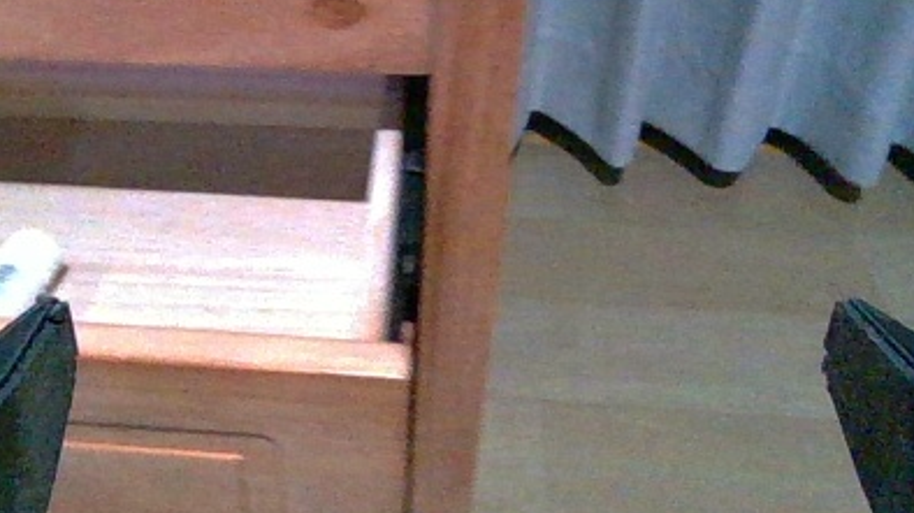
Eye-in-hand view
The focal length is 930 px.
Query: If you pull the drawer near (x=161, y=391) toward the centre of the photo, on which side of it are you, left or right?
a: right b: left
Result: a
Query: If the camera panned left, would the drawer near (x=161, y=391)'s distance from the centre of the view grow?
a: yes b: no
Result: b
